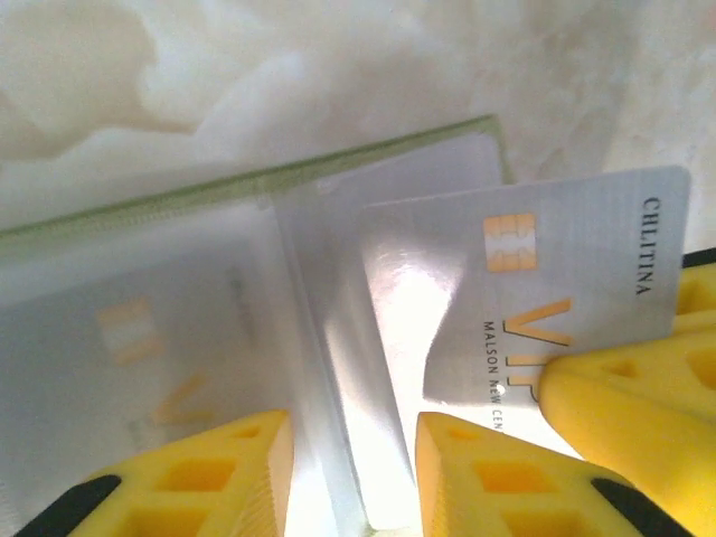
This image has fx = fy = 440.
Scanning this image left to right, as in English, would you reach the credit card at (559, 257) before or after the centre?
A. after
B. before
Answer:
A. after
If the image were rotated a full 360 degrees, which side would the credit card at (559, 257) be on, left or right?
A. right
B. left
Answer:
A. right
